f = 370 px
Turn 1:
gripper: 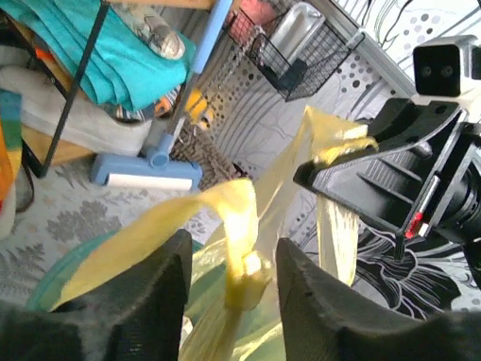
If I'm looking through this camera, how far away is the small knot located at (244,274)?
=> Roughly 14.0 cm from the viewpoint.
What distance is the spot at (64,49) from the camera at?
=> It's roughly 52.9 cm from the lens.
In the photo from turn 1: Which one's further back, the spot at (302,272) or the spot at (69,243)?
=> The more distant is the spot at (69,243).
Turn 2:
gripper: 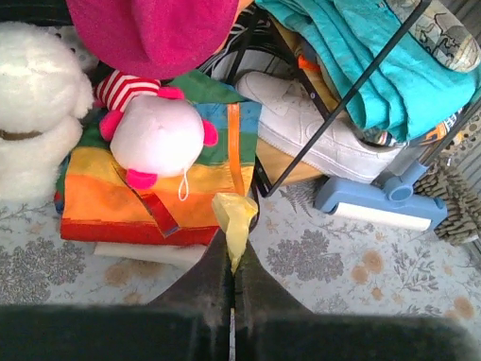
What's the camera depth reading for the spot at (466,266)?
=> Close to 67.2 cm.
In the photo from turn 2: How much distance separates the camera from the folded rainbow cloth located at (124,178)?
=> Somewhere near 48.3 cm.
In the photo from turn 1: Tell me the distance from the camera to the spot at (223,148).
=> Estimated at 103.7 cm.
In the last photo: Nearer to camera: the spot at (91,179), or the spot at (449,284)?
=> The spot at (91,179) is closer.
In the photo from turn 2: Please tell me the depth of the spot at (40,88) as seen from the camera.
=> The spot at (40,88) sits about 35.8 cm away.
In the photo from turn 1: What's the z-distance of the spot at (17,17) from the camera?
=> 54.9 cm or so.
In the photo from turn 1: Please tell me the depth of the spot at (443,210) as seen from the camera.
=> Its depth is about 24.2 cm.
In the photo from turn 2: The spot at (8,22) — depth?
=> Roughly 35.4 cm.
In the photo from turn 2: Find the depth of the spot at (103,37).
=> Maybe 38.4 cm.
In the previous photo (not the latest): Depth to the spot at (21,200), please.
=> Depth: 61.7 cm.
